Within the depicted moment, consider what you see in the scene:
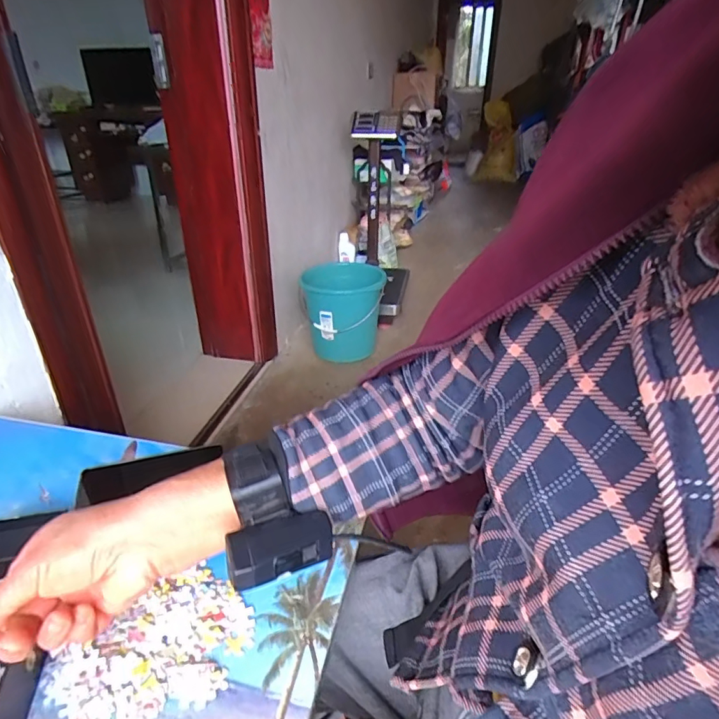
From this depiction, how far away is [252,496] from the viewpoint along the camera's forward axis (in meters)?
0.328

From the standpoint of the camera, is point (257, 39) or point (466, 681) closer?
point (466, 681)

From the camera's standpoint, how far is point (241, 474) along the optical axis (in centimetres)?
32.8

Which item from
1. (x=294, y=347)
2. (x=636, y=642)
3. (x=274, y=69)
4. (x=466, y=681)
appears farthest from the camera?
(x=294, y=347)

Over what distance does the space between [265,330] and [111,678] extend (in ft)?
4.714

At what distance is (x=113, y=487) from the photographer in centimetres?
55.6

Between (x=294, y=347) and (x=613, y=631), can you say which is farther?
(x=294, y=347)

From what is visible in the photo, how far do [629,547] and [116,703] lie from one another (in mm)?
372

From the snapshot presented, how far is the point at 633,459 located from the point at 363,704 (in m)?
0.378

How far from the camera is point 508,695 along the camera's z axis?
246 millimetres

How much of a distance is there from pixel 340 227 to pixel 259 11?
1467 mm

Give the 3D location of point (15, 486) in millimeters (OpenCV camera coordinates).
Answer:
(-389, 143, 543)

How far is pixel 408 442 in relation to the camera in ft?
1.175

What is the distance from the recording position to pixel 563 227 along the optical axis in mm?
215

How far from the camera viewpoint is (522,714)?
240 millimetres

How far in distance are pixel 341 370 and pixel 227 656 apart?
1300 millimetres

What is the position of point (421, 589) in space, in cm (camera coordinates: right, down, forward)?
(5.8, 21.9, 45.6)

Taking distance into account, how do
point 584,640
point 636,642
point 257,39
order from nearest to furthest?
1. point 636,642
2. point 584,640
3. point 257,39

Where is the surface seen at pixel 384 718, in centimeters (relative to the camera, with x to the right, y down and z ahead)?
(2.2, 32.2, 43.0)

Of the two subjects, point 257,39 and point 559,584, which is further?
point 257,39

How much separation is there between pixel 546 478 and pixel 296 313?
1845mm

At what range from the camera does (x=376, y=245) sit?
2410 millimetres

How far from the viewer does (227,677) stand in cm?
37.2
